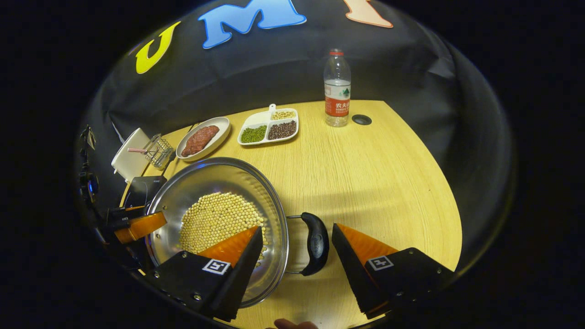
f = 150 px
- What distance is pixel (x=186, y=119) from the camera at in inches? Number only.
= 20.1
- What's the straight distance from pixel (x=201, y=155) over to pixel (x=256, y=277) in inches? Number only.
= 13.3
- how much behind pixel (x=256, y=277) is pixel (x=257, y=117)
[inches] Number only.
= 11.2
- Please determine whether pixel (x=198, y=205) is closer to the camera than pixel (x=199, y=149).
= yep
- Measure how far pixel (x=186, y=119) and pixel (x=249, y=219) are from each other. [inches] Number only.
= 24.8
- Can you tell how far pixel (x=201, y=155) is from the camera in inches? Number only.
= 12.9
